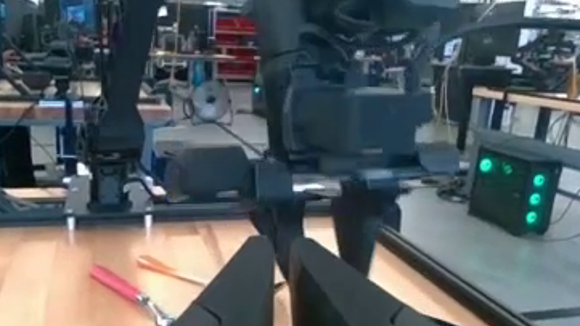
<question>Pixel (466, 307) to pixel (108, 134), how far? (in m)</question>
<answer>Estimated: 0.47 m.</answer>
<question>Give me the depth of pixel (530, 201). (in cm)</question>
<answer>Approximately 299 cm.</answer>
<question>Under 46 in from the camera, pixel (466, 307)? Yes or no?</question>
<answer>yes</answer>
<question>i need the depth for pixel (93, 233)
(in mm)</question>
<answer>Somewhere near 653 mm.</answer>
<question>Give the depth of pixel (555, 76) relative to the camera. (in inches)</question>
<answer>Estimated at 125 in.</answer>
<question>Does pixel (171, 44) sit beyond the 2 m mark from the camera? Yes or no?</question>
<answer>yes</answer>
